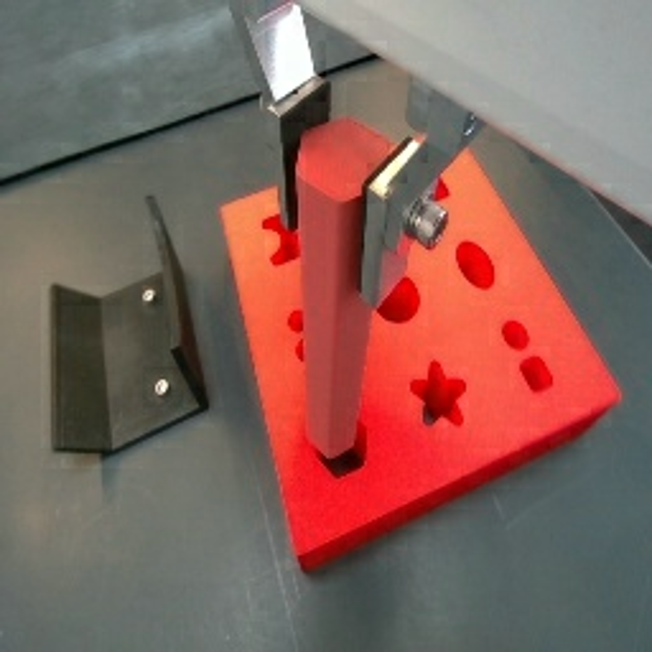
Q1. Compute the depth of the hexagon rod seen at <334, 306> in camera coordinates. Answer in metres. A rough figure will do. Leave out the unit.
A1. 0.14

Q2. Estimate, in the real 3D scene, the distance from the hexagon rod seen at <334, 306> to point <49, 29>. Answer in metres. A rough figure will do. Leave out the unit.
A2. 0.47

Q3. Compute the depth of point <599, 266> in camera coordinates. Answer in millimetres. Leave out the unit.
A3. 366

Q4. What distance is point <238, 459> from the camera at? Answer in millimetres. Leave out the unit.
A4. 303

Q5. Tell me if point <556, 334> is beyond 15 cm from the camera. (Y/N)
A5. Y.

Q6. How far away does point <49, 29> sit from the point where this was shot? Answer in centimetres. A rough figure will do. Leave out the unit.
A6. 43

